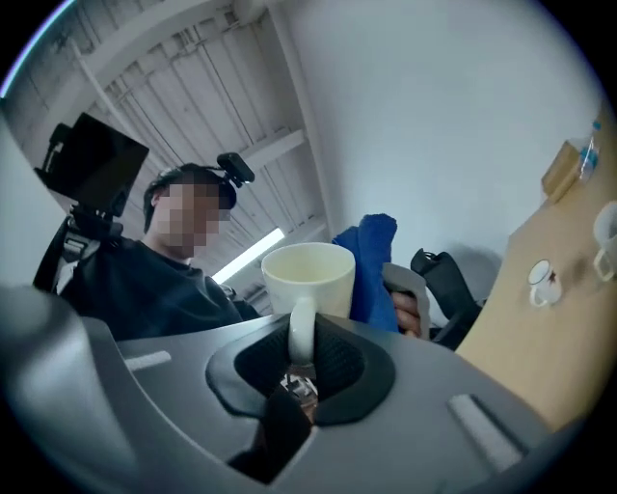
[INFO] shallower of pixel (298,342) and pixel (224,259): pixel (298,342)
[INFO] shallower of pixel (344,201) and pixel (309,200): pixel (344,201)
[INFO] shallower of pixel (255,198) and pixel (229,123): pixel (229,123)
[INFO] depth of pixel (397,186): 3.3 feet
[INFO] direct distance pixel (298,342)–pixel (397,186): 4.1 feet
